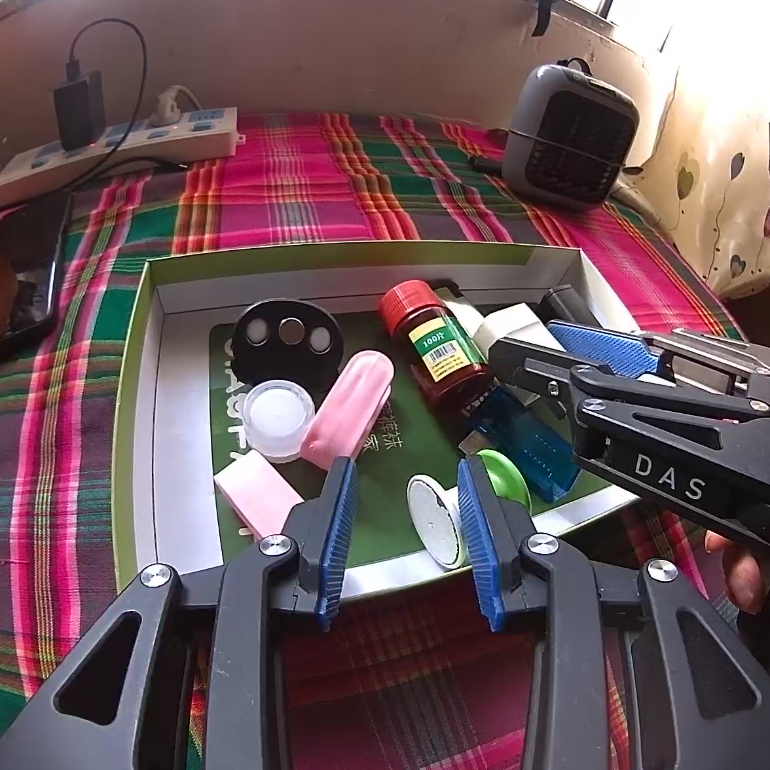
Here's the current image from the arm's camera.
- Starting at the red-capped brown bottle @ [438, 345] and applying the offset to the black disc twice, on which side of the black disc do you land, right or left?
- Left
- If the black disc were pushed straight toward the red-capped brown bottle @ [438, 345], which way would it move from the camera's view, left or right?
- Right
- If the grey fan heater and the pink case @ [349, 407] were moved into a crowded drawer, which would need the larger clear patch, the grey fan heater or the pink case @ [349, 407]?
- The grey fan heater
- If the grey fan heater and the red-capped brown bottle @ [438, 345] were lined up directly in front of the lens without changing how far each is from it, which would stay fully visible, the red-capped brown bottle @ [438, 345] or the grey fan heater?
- The red-capped brown bottle
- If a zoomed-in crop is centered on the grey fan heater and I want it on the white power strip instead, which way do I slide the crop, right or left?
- Left
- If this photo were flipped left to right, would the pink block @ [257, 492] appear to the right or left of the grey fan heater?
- Right
